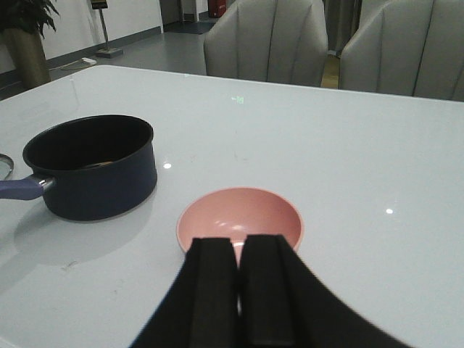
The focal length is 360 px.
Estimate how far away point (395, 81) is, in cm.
121.9
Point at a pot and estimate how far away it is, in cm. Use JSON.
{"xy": [98, 148], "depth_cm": 58.9}
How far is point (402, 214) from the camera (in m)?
0.472
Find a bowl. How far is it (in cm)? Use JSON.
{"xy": [234, 213], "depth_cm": 43.9}
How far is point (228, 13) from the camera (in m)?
1.397
